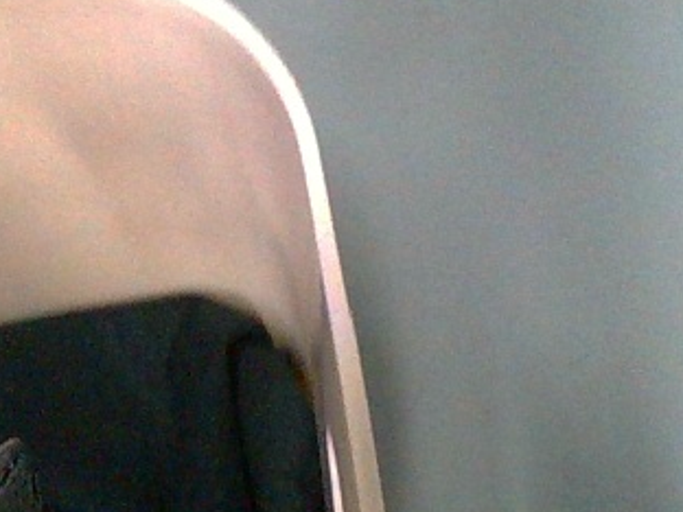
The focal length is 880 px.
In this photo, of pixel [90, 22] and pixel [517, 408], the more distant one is pixel [517, 408].
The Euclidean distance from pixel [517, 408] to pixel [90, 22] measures 25.1cm.
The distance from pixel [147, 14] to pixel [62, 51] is 2.3cm.
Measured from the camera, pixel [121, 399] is 28.8cm away.
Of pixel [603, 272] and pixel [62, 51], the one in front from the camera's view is pixel [62, 51].
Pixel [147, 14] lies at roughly 16.5cm from the camera.
